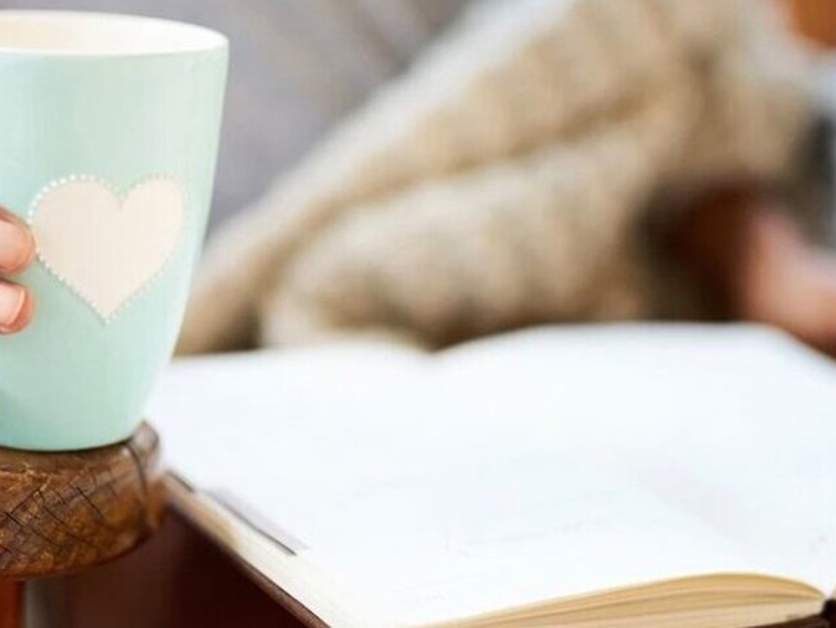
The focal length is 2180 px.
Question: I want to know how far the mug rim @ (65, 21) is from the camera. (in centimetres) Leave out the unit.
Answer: 62.2

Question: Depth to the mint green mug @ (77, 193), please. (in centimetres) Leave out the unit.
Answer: 55.3

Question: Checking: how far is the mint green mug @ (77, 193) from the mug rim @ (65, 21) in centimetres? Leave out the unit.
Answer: 8.7

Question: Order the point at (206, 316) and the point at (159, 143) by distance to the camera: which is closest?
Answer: point at (159, 143)

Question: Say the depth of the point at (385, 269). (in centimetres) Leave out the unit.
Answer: 82.5

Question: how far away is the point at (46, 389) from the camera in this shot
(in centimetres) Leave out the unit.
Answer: 57.5

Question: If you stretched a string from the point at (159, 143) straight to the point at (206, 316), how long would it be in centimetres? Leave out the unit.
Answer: 26.7

